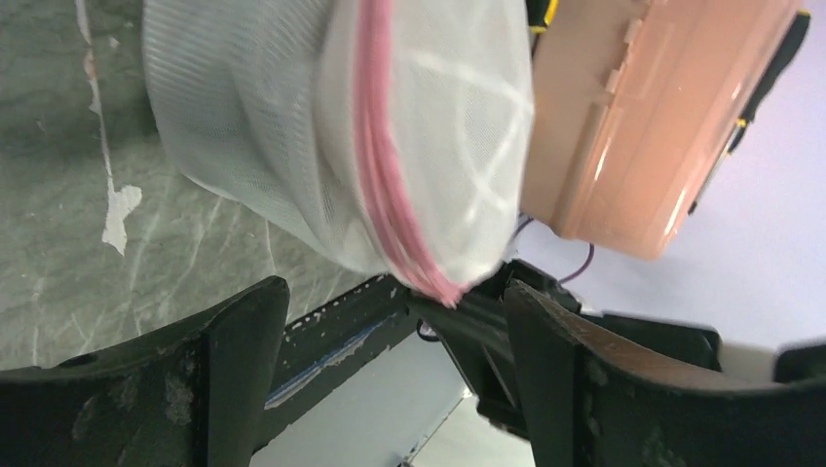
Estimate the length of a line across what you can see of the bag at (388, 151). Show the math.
Physical size ~ 15.4 cm
Opposite edges: (168, 151), (526, 151)
Size in the image = 526 - 168 = 358 px
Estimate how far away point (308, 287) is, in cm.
32.0
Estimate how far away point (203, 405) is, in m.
0.089
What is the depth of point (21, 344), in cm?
17.5
